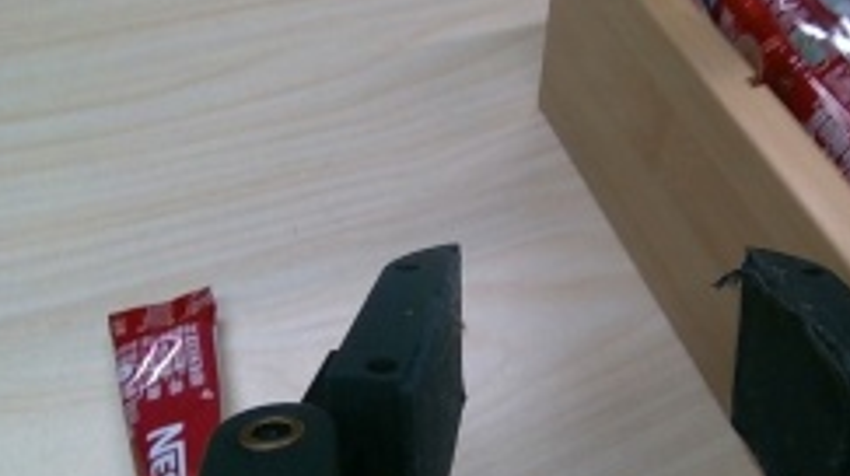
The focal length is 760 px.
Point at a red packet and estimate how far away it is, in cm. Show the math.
Pixel: (159, 334)
Opposite edges: (122, 412), (219, 397)
Size in pixels = √((219 − 122)² + (412 − 397)²) = 98 px
True size ≈ 2.3 cm
Distance = focal length × true size ÷ size in pixels = 760 × 2.3 ÷ 98 = 17.8 cm
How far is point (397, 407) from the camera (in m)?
0.073
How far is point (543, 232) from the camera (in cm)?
23.3
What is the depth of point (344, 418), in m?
0.074
